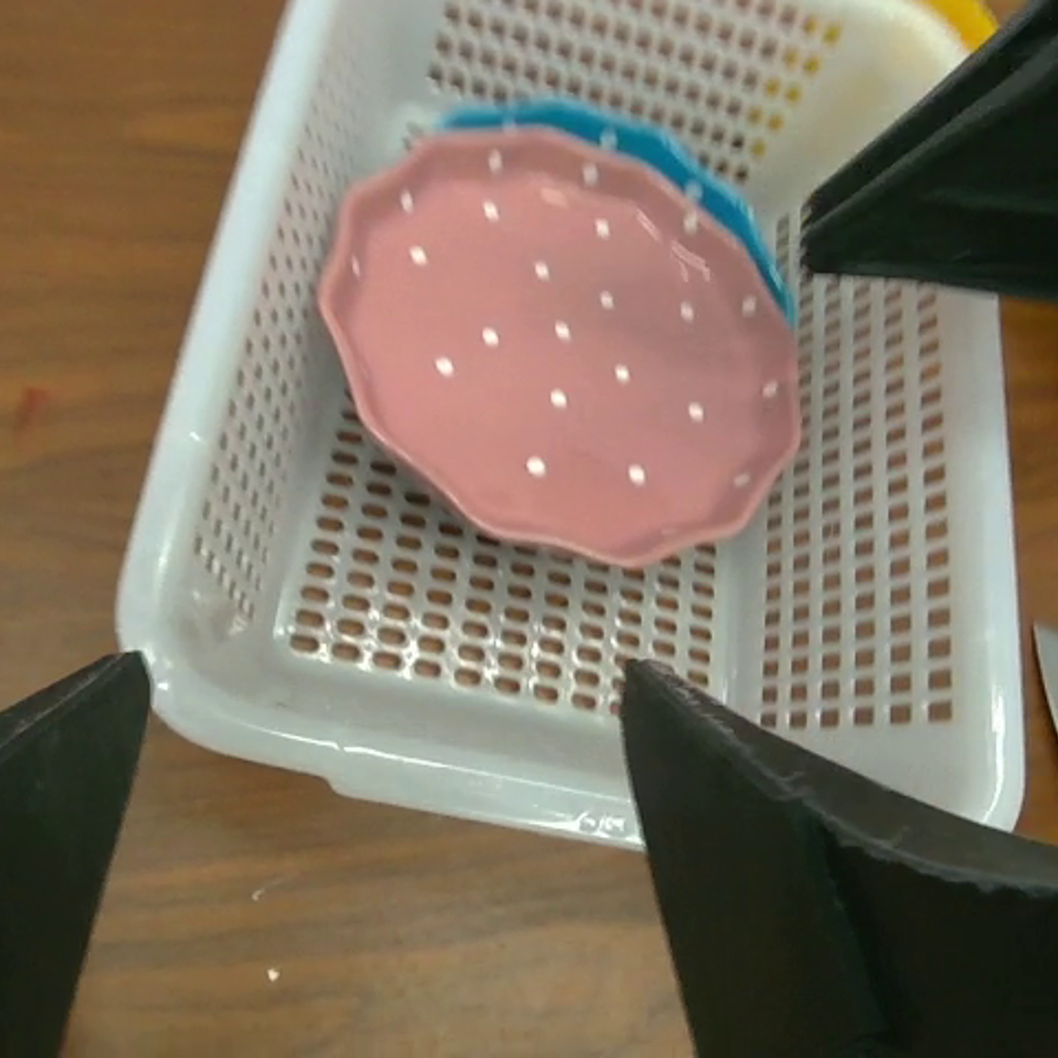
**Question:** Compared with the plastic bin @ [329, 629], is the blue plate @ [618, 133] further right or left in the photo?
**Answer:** right

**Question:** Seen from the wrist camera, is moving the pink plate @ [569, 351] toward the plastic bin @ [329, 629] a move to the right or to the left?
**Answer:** left

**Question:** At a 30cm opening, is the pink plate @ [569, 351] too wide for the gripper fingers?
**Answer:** nope

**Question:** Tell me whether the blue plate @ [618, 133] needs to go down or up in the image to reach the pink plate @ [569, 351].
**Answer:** down

